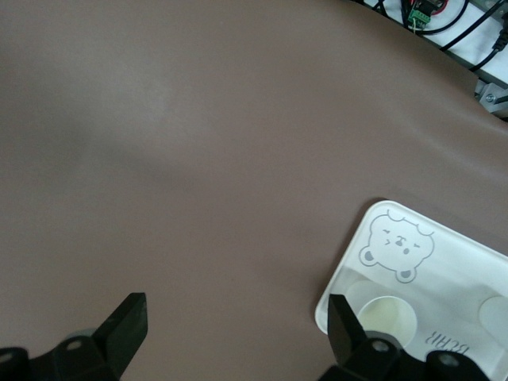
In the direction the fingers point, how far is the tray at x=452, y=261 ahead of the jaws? 28.5 cm
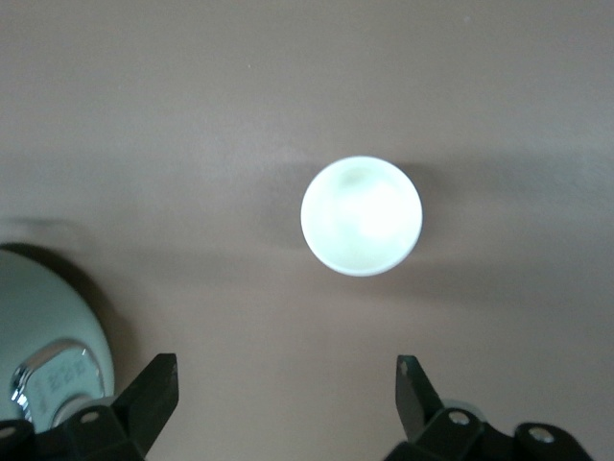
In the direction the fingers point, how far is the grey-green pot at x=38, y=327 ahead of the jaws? 13.6 cm
